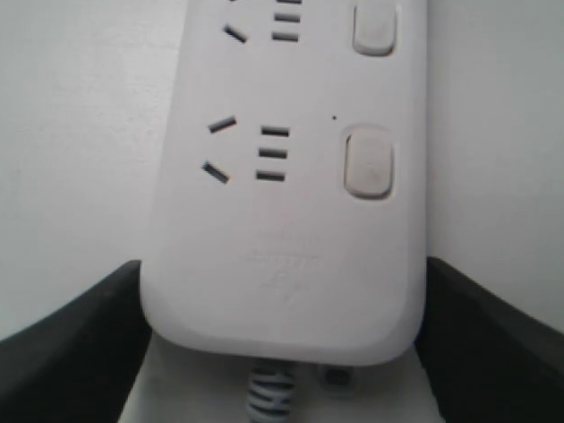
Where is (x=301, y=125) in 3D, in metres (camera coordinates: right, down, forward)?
(0.005, -0.022, 0.115)

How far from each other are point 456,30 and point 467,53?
10mm

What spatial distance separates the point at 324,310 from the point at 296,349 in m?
0.011

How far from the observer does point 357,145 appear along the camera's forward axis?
0.375 ft

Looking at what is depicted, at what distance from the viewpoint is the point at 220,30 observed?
0.398 ft

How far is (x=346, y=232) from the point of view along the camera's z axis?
0.357 ft

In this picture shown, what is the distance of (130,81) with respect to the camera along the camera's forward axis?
15.5 centimetres

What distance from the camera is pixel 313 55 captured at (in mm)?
120

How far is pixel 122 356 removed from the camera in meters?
0.101

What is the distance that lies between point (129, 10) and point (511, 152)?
147 millimetres

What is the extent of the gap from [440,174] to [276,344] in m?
0.084

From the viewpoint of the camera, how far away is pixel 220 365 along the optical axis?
0.440 feet

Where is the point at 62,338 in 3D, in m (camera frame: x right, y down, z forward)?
(-0.039, 0.022, 0.080)

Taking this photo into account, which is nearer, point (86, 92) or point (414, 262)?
point (414, 262)

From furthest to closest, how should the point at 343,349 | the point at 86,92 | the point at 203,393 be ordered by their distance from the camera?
the point at 86,92 > the point at 203,393 > the point at 343,349

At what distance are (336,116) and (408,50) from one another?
0.030 metres

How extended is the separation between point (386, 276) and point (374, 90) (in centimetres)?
5.0

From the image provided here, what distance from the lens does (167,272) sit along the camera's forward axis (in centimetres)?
10.6

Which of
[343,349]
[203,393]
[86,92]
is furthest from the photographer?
[86,92]

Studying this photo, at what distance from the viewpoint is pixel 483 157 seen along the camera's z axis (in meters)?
0.152

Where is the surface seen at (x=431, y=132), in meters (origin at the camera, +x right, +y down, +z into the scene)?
(0.052, -0.028, 0.153)

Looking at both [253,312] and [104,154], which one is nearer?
[253,312]

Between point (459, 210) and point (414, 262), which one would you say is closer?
point (414, 262)
